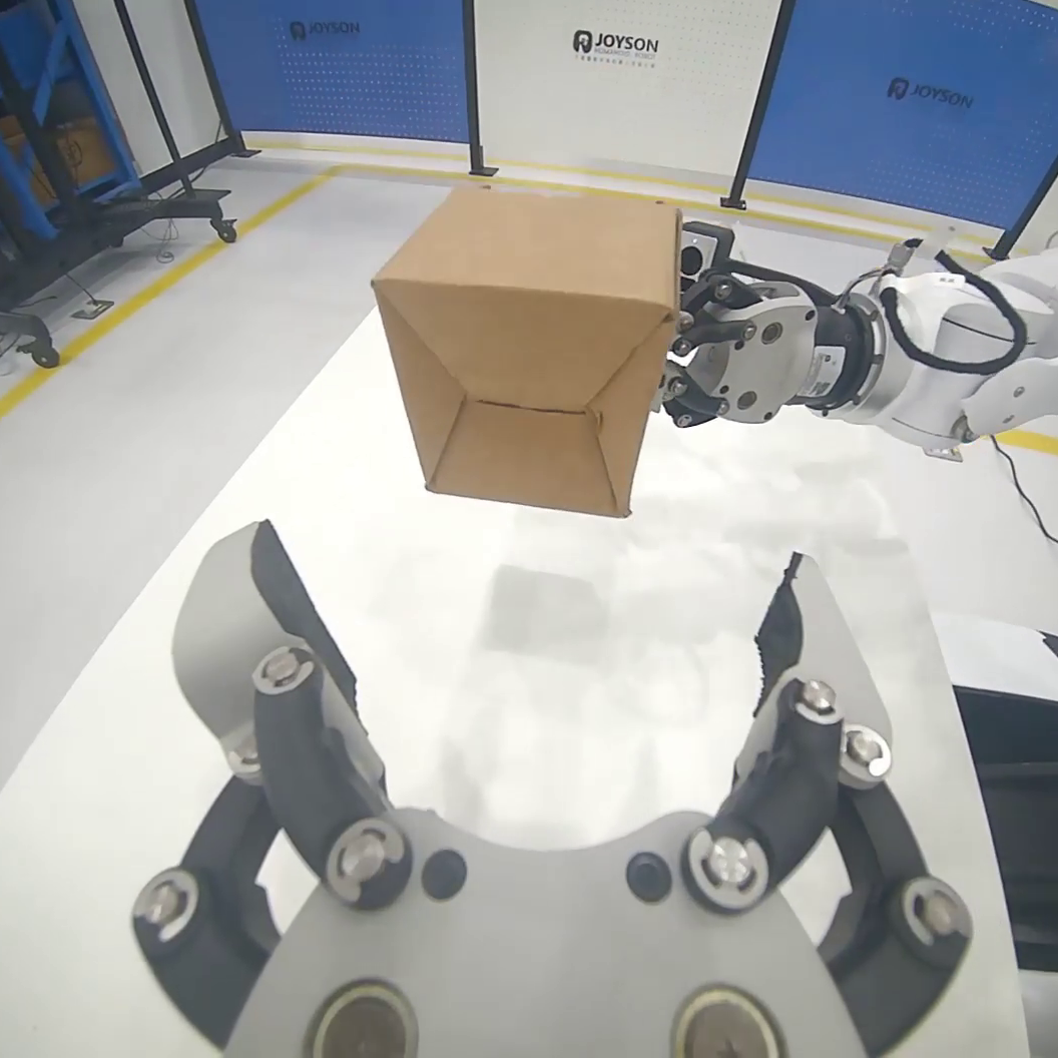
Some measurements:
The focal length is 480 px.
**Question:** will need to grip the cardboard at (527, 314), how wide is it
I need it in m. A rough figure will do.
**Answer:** 0.08 meters

